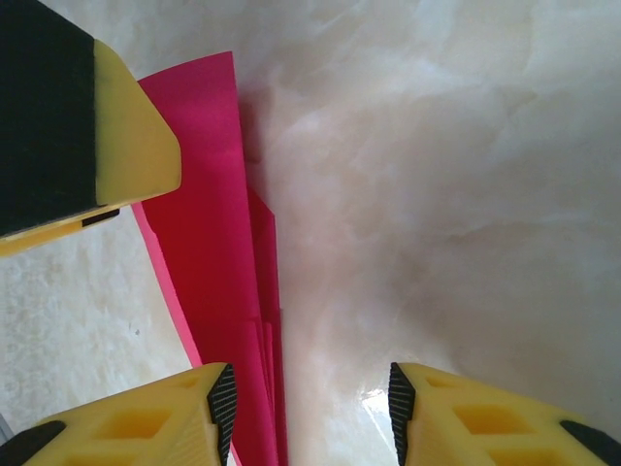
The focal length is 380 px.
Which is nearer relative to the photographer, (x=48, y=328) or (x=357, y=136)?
(x=357, y=136)

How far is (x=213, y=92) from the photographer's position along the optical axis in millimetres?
138

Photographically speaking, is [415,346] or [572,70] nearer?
[572,70]

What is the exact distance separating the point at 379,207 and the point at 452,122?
31 millimetres

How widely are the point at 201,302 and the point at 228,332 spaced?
0.60 inches

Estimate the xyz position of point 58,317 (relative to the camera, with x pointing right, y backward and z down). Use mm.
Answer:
(-207, -311, 66)

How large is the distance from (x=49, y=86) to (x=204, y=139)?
6.8 cm

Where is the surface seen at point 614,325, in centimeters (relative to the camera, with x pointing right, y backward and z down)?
(6.3, -7.9, 1.8)

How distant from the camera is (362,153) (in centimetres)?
11.8

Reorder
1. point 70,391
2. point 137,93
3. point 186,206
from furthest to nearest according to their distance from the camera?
point 70,391
point 186,206
point 137,93

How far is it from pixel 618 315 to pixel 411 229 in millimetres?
50

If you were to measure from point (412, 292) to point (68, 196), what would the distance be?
3.40 inches

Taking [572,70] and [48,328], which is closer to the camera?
[572,70]

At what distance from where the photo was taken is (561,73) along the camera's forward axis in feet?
0.28

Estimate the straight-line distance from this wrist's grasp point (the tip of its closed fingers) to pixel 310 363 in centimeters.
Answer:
4.1

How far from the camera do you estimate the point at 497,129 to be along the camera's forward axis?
0.305 feet

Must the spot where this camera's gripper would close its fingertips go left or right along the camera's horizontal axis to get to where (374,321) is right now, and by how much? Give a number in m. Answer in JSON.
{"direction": "right", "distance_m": 0.019}

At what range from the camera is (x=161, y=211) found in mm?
143

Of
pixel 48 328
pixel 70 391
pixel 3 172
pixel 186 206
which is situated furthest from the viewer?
pixel 48 328

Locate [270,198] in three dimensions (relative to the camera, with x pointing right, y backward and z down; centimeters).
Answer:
(-1.5, -14.5, -1.5)

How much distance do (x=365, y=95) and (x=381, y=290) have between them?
0.06 m

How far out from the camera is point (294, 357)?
13.8cm

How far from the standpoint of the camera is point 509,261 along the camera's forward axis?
9.1cm

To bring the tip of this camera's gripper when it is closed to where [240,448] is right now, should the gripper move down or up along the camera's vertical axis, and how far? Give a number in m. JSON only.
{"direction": "down", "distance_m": 0.041}

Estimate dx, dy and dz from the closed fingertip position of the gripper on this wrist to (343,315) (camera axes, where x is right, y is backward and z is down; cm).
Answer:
(1.0, -3.1, -1.0)

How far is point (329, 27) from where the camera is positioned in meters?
0.13

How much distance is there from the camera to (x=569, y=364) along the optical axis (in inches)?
3.30
